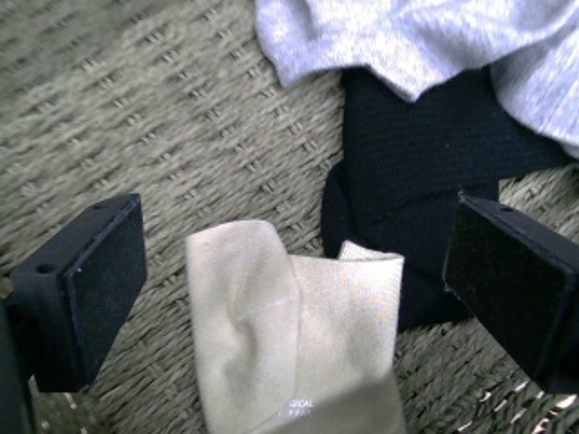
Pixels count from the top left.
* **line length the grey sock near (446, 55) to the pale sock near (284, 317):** 0.118 m.
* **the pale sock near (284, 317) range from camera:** 0.150 m.
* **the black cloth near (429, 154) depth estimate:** 0.165 m.
